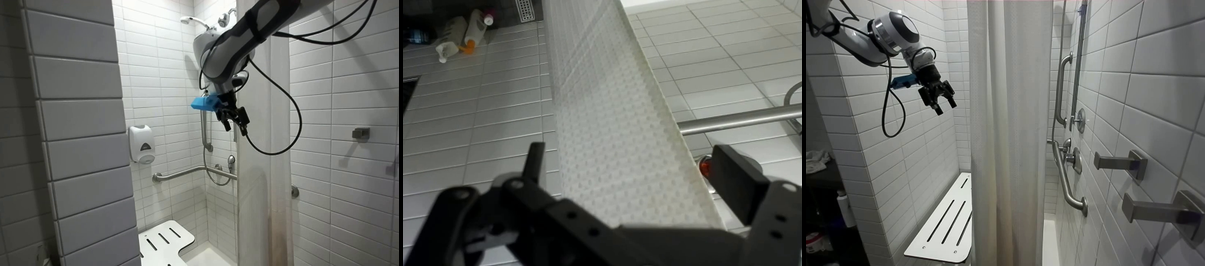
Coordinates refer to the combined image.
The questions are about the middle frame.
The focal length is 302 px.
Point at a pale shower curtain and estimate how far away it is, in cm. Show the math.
Pixel: (622, 138)
Edge pixels: (556, 135), (659, 88)
Apparent span = √((659 − 556)² + (135 − 88)²) = 113 px
Real span ≈ 11.1 cm
Distance from the camera = focal length × real span ÷ apparent span = 302 × 11.1 ÷ 113 = 29.7 cm
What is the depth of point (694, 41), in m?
1.197
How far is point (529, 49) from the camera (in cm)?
130.8
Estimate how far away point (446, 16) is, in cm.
139.5
